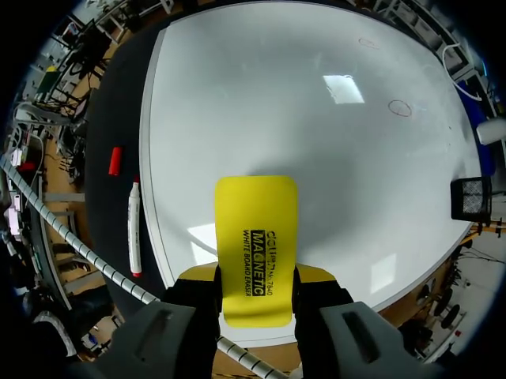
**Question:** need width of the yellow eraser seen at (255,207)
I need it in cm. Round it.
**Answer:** 4

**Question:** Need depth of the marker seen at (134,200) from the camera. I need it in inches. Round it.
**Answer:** 6

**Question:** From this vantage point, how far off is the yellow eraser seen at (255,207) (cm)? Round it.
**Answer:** 9

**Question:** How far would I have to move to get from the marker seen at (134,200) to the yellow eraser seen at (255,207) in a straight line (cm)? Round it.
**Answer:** 16

